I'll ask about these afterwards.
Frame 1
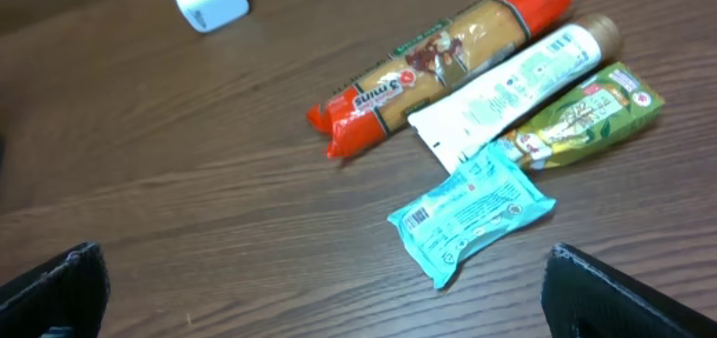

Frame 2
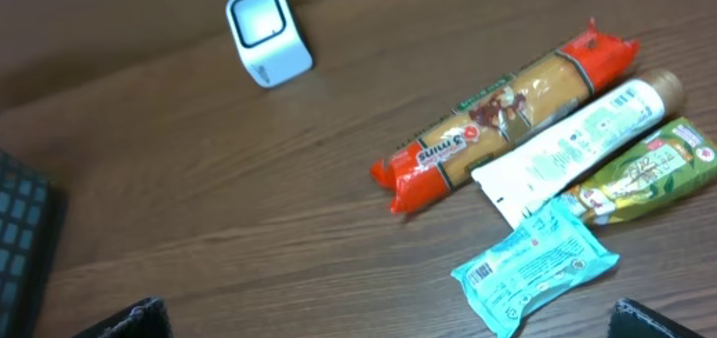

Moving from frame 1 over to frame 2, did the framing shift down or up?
up
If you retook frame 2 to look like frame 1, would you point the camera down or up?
down
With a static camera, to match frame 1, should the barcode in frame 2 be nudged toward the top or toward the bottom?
toward the top
